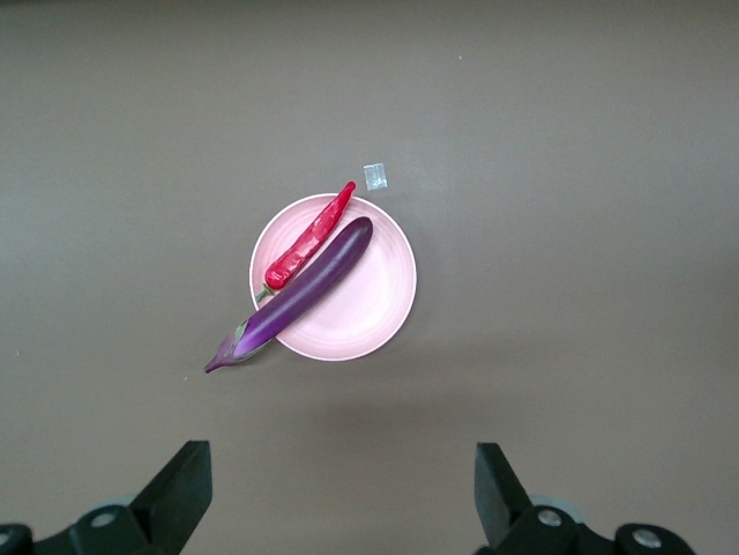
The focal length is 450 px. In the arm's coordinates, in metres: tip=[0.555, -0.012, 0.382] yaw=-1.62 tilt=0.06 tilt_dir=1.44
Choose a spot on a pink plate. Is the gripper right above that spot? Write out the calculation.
Pink plate: at (363, 312)
Spot straight below the gripper: (382, 307)
Error right in the picture ≈ -0.024 m
Error up in the picture ≈ -0.005 m
Picture right, in the arm's axes = (cos(yaw), sin(yaw)) = (cos(-1.62), sin(-1.62)) = (-0.049, -0.999)
Picture up, in the arm's axes = (-sin(yaw), cos(yaw)) = (0.999, -0.049)
Move = error right × picture right + error up × picture up = -0.024 × (-0.049, -0.999) + (-0.005) × (0.999, -0.049) = (-0.004, 0.024) m
Goal = tip + move = (0.555, -0.012) + (-0.004, 0.024) = (0.551, 0.012) m
Length of the move = √((-0.004)² + 0.024²) = 0.024 m
Lined up (within 0.02 m)? 0.024 ≥ 0.02, so no
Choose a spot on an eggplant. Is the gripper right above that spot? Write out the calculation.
Eggplant: at (331, 266)
Spot straight below the gripper: (382, 307)
Error right in the picture ≈ -0.054 m
Error up in the picture ≈ 0.053 m
Picture right, in the arm's axes = (cos(yaw), sin(yaw)) = (cos(-1.62), sin(-1.62)) = (-0.049, -0.999)
Picture up, in the arm's axes = (-sin(yaw), cos(yaw)) = (0.999, -0.049)
Move = error right × picture right + error up × picture up = -0.054 × (-0.049, -0.999) + 0.053 × (0.999, -0.049) = (0.056, 0.051) m
Goal = tip + move = (0.555, -0.012) + (0.056, 0.051) = (0.611, 0.039) m
Length of the move = √(0.056² + 0.051²) = 0.076 m
Lined up (within 0.02 m)? 0.076 ≥ 0.02, so no
